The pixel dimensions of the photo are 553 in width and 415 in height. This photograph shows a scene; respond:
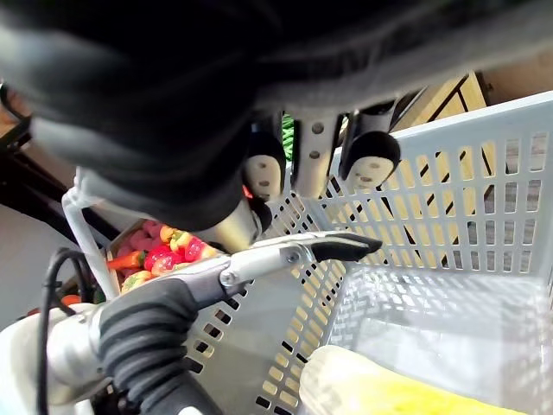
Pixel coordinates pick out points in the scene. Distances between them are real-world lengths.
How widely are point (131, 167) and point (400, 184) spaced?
0.877ft

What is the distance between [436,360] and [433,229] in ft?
0.477

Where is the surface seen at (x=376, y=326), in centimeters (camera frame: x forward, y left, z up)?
(34.0, -13.9, -14.3)

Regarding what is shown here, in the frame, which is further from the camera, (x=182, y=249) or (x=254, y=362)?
(x=182, y=249)

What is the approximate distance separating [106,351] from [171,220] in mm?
157

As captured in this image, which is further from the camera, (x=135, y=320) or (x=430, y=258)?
(x=430, y=258)

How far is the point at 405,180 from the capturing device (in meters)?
0.266

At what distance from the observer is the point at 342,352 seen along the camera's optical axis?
0.930 ft

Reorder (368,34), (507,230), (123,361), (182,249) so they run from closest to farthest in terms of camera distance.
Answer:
(368,34) → (123,361) → (507,230) → (182,249)

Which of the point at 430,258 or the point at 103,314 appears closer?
the point at 103,314

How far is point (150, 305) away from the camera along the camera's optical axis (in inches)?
7.27

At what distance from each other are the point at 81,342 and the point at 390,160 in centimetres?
25.1

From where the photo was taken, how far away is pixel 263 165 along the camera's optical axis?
92 millimetres

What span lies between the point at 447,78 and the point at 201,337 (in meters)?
0.253

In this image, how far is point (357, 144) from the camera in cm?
9.8

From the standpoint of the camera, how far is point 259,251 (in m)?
0.208

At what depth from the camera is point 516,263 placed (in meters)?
0.278

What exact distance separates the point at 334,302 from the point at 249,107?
1.194ft

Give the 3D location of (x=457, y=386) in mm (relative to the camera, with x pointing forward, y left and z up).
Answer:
(272, -199, -180)

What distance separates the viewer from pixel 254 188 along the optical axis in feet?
0.340

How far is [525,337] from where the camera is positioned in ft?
0.871

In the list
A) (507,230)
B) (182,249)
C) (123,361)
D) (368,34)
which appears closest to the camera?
(368,34)

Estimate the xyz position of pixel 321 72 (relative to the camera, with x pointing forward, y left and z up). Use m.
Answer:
(0.060, -0.012, 0.034)
